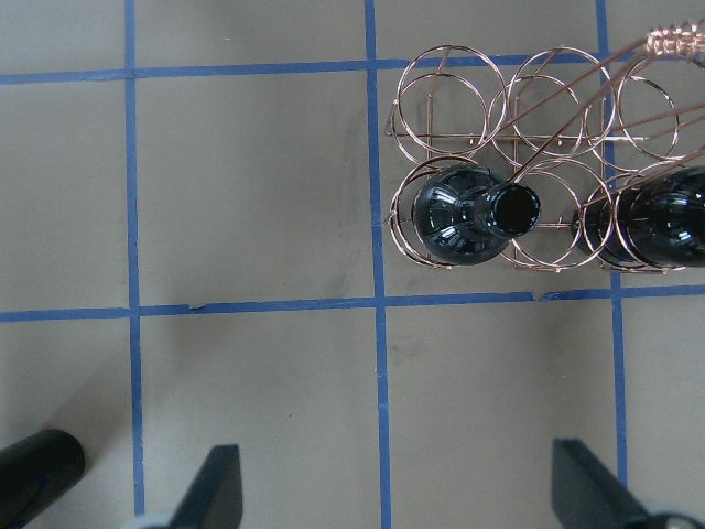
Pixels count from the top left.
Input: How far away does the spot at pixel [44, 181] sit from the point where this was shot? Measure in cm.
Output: 51.0 cm
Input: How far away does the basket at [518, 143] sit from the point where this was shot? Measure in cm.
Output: 51.4 cm
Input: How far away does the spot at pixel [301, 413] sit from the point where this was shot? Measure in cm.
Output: 50.9 cm
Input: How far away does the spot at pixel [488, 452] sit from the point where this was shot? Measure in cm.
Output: 50.9 cm
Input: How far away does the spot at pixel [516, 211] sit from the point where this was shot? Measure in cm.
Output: 25.7 cm
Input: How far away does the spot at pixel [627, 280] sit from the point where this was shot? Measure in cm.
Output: 51.3 cm
